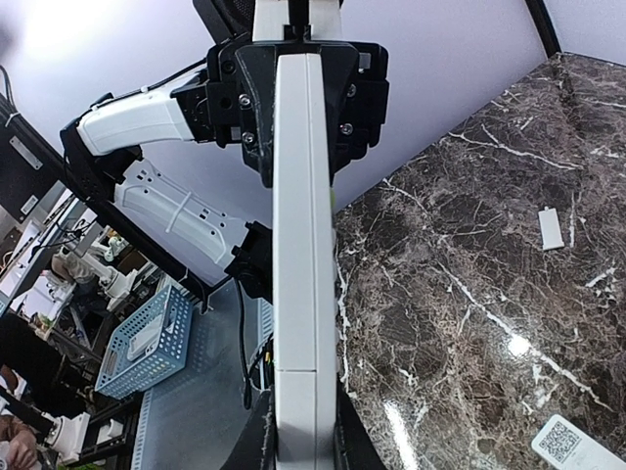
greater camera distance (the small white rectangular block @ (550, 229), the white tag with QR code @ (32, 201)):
the white tag with QR code
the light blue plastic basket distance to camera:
631mm
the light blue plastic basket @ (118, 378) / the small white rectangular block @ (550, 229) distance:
840mm
